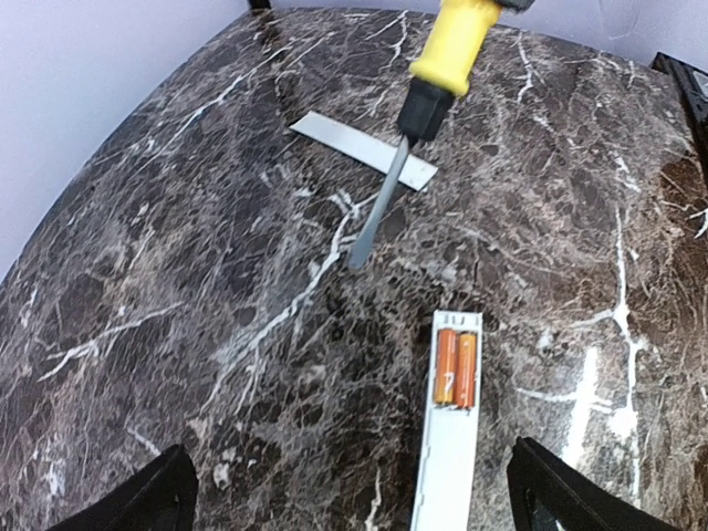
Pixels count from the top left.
Relative to the gripper, the yellow-handled screwdriver at (440, 71) is on the right.
Only counting the approach direction, the yellow-handled screwdriver at (440, 71) is forward of the fingertip plane by 4.8 centimeters.
